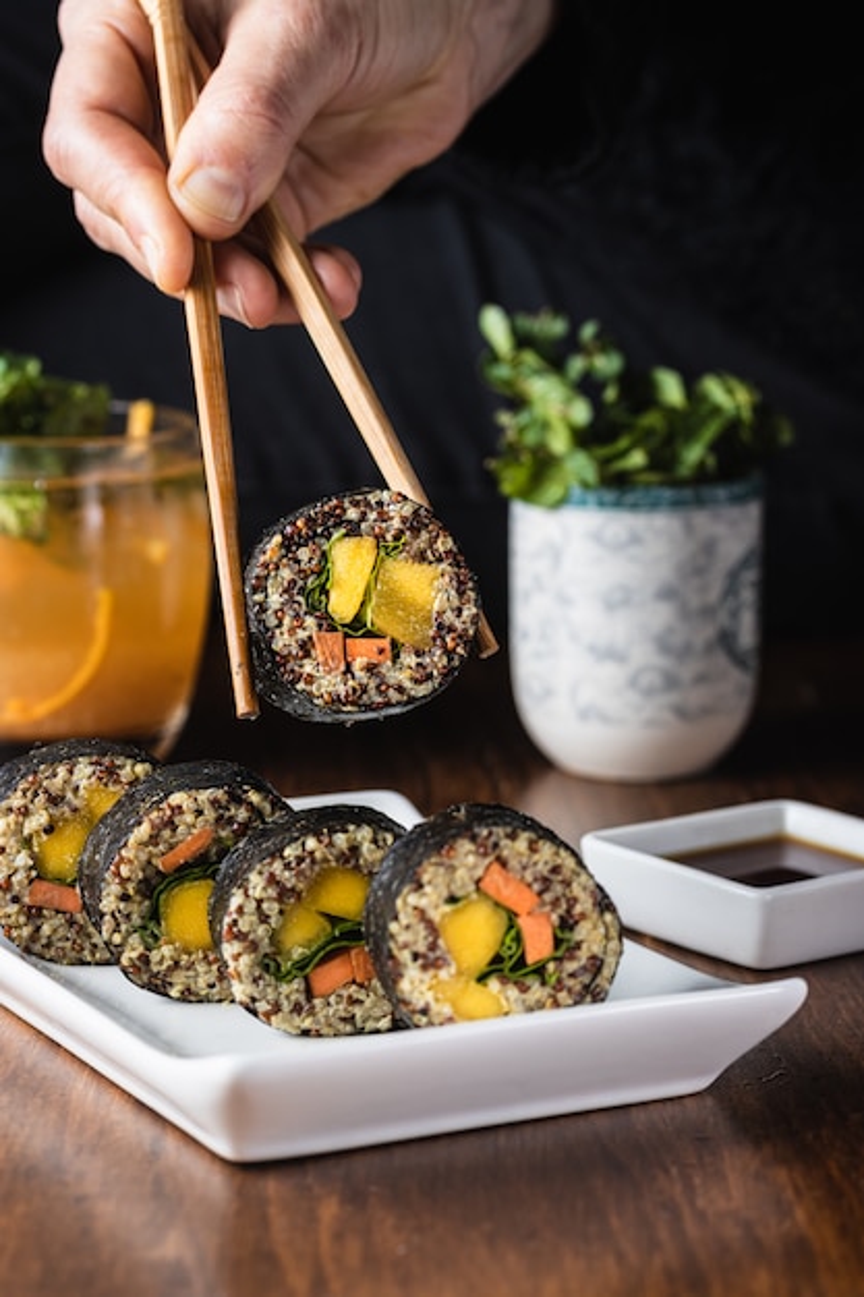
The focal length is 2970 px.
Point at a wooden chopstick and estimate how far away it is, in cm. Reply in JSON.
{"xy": [336, 351], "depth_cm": 63.6}
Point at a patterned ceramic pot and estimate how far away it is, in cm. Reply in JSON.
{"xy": [637, 626], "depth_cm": 83.4}
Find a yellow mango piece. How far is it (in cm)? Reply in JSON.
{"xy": [405, 601], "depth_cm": 60.7}
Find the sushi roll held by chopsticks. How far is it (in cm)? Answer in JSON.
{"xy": [359, 608], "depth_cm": 60.8}
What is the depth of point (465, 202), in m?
1.14
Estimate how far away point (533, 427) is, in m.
0.84
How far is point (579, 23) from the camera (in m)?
0.93
